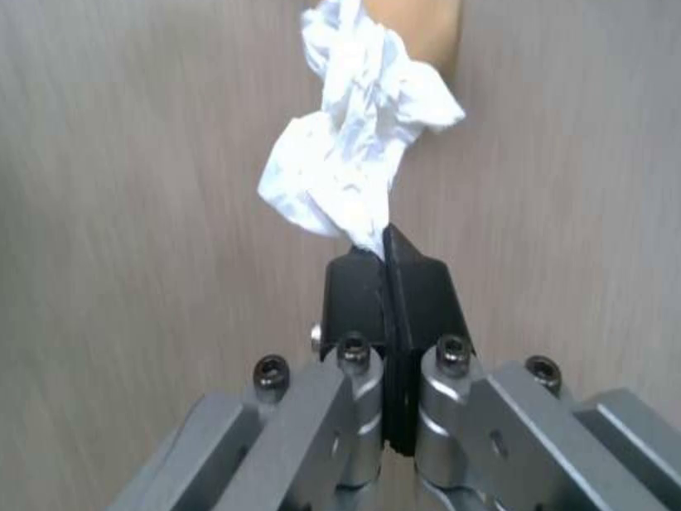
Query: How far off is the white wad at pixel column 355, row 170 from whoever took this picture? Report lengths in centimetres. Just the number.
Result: 14.5
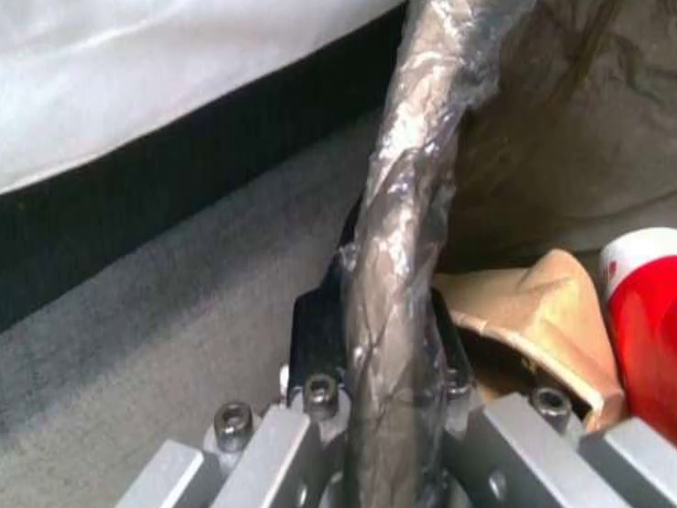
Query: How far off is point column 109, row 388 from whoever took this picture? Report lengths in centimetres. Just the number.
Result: 30.9
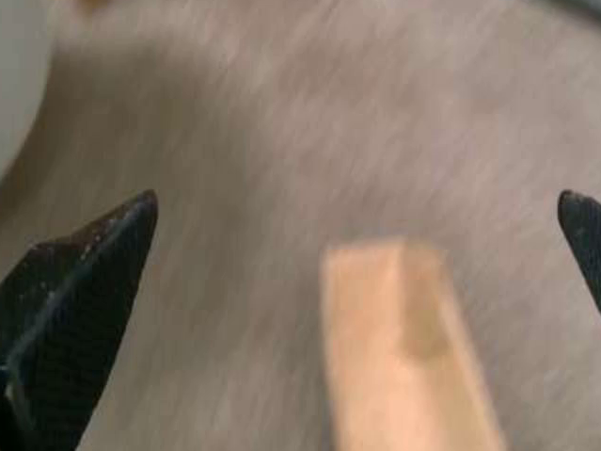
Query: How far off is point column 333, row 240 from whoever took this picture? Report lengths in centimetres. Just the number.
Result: 29.1
